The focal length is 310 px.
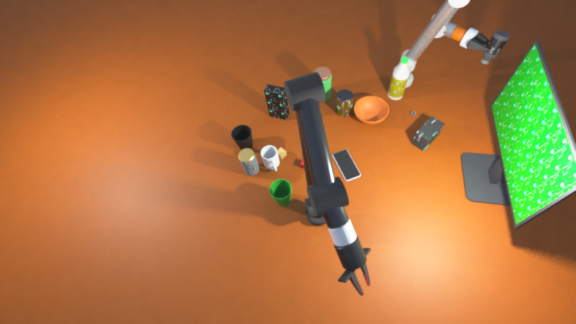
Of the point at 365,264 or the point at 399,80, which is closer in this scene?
the point at 365,264

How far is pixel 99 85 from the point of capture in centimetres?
171.8

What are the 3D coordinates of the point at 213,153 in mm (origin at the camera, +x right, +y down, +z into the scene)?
(-338, -36, 1407)

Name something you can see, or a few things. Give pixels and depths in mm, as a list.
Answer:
- bottle [399,80]: 1358 mm
- cup [242,135]: 1399 mm
- can [344,103]: 1359 mm

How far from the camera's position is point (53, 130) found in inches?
62.14

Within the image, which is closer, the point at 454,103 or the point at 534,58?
the point at 534,58

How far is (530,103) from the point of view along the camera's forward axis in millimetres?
964

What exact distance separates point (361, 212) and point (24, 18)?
2.60 m

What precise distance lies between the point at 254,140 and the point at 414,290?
0.87 metres

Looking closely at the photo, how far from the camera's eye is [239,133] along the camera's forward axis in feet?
4.54

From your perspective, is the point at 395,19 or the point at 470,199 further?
the point at 395,19

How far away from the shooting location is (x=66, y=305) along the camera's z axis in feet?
3.69

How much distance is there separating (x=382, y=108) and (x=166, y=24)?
4.760 ft

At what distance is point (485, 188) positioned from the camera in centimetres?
118.8

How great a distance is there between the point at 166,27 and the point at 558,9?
222.4 cm

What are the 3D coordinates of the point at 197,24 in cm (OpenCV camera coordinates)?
(-55.8, -85.2, 192.5)

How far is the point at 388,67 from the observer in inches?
62.18

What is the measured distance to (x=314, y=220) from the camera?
3.811ft
